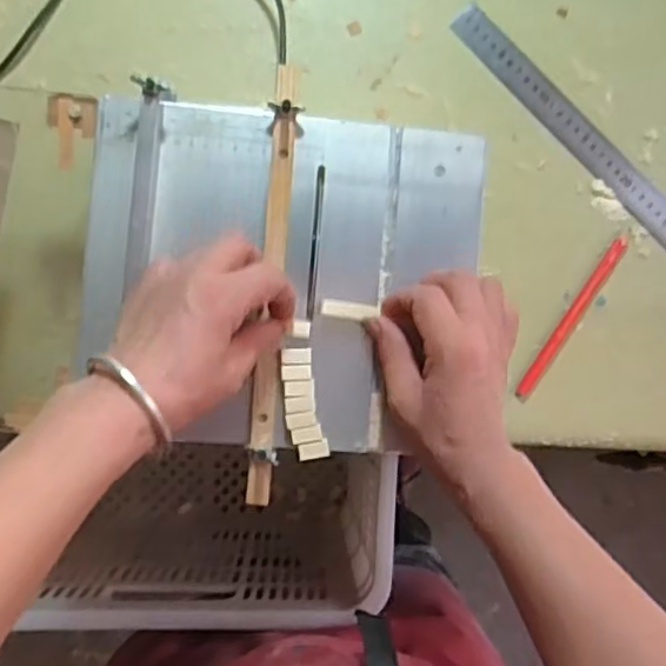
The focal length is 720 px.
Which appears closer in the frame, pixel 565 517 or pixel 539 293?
pixel 565 517

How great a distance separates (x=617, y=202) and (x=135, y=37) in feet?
1.382

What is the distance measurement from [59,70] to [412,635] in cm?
55.4

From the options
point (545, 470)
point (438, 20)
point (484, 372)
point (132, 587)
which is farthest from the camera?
point (545, 470)

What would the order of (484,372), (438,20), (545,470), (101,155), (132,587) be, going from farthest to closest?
1. (545,470)
2. (132,587)
3. (438,20)
4. (101,155)
5. (484,372)

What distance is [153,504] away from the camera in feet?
3.183

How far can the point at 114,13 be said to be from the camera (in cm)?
58.0

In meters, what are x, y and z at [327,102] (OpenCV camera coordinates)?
(-0.004, -0.191, 0.593)

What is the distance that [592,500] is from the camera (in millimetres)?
1357

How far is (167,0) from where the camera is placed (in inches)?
22.86

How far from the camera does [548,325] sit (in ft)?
1.972

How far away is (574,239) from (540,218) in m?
0.035

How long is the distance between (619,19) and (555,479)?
0.961 meters

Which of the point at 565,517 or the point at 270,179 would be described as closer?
the point at 565,517

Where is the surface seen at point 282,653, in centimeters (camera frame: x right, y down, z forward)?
(-3.6, 23.2, 52.5)

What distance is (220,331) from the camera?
41.2cm

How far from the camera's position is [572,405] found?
60.6 cm

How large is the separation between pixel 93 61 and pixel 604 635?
1.778 ft

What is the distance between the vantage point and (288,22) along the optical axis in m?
0.591

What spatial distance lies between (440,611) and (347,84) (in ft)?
1.610

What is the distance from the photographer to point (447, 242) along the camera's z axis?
19.73 inches

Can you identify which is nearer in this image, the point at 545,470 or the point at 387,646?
the point at 387,646

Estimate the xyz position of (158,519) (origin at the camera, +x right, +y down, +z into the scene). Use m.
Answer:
(-0.231, 0.247, 0.962)
